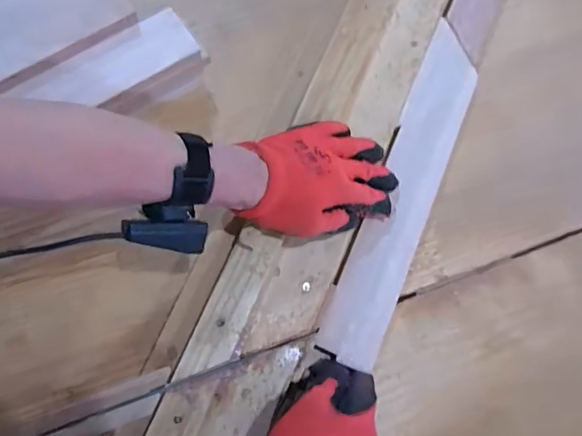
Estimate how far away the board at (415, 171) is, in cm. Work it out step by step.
Endpoints: (457, 41), (341, 363)
True size ≈ 36.4 cm
Apparent size = √((457 − 341)² + (363 − 41)²) = 342 px
Focal length ≈ 470 px
Depth = focal length × true size ÷ apparent size = 470 × 36.4 ÷ 342 = 50.0 cm
